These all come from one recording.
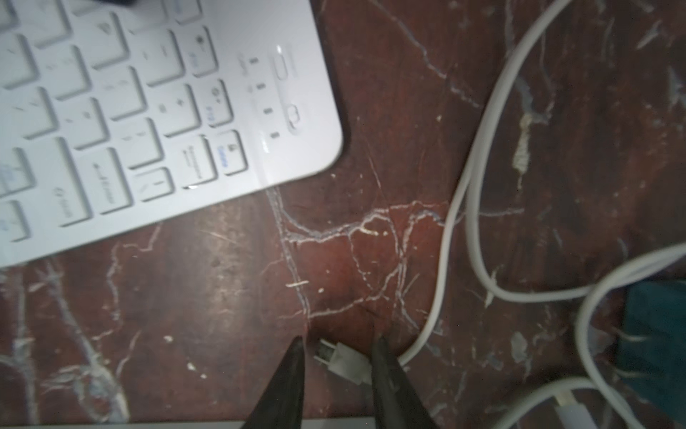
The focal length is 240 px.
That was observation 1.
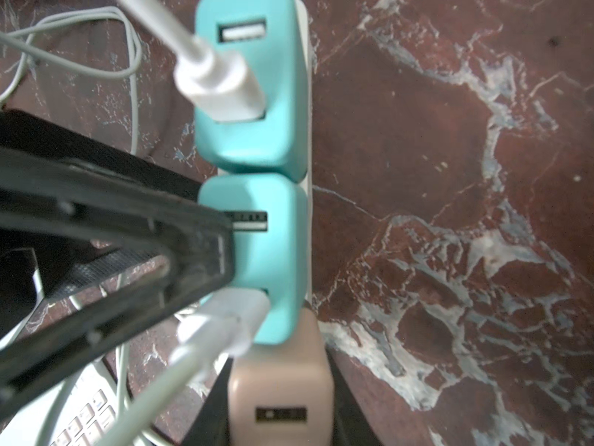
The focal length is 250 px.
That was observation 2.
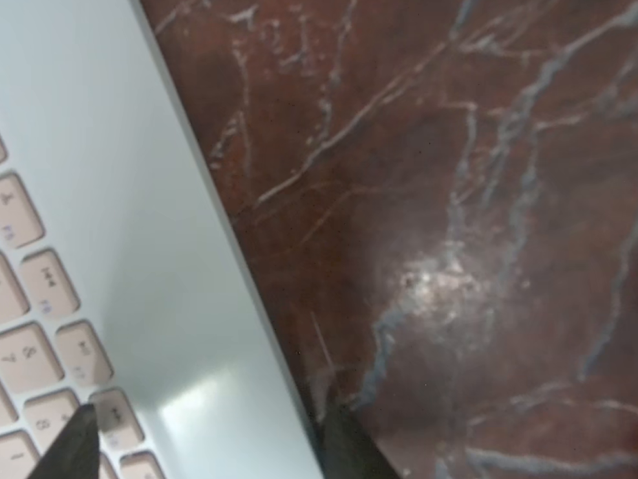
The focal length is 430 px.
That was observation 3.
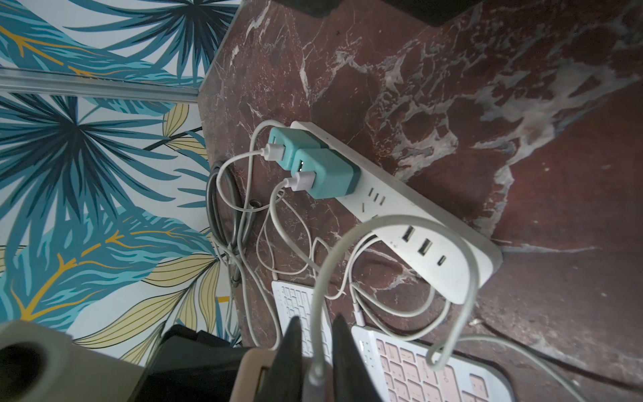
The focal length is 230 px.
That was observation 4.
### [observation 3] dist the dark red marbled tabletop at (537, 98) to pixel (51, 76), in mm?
around 87 millimeters

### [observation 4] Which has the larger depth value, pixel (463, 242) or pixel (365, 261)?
pixel (365, 261)

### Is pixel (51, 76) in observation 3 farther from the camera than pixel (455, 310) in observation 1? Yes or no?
no

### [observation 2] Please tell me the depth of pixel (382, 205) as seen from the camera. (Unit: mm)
around 123 millimeters

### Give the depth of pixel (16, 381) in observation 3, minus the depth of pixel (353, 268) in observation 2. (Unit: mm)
-34 millimeters

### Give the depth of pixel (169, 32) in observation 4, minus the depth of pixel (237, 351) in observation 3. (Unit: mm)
344 millimeters

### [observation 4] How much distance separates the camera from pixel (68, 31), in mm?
around 399 millimeters

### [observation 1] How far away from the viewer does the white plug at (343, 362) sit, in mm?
around 101 millimeters

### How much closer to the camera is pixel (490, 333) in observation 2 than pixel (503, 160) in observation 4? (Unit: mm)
26 millimeters

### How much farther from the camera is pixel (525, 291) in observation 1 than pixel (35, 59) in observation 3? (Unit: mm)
30 millimeters

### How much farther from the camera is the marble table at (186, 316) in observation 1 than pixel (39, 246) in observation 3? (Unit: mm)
20 millimeters

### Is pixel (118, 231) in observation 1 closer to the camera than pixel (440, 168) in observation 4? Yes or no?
yes

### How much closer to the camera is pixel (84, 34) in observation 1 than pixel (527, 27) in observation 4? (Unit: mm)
41 millimeters

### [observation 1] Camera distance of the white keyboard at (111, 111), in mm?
around 87 millimeters

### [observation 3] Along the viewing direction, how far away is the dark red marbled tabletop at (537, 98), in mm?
around 85 millimeters

